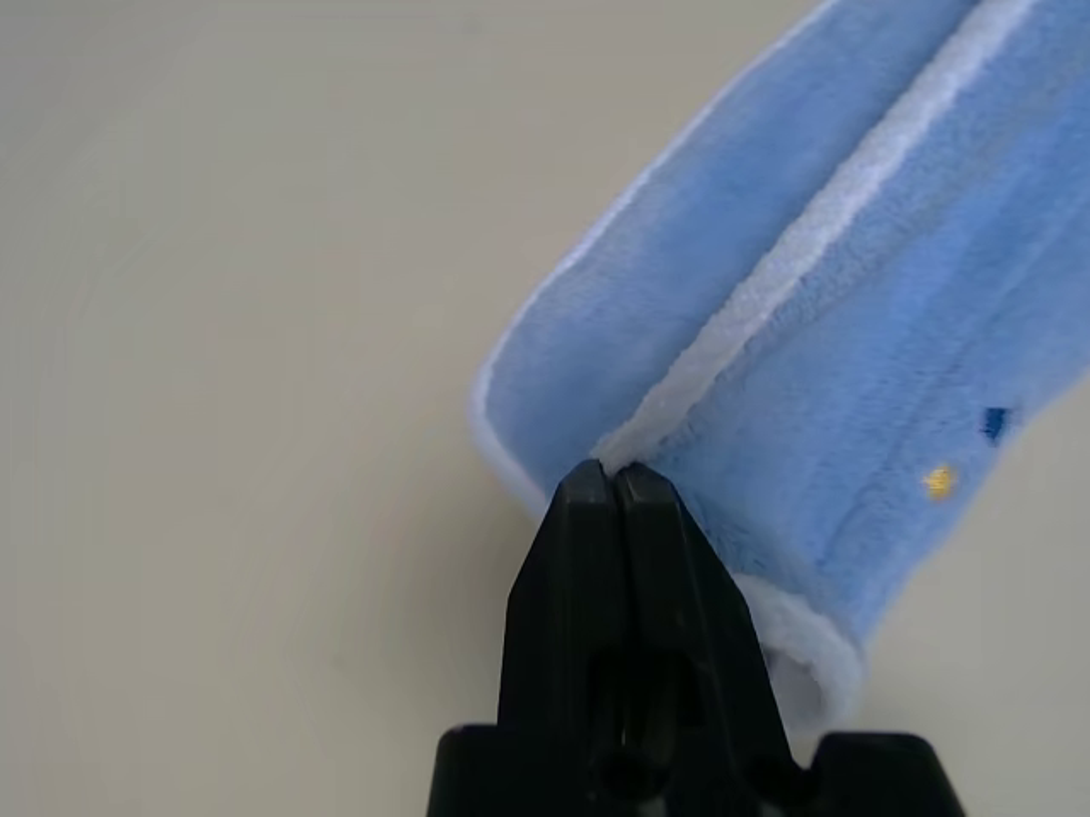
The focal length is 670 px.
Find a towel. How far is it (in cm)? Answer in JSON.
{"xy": [814, 319], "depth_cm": 15.2}
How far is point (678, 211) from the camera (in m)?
0.169
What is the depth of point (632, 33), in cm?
22.1
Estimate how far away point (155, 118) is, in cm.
28.9
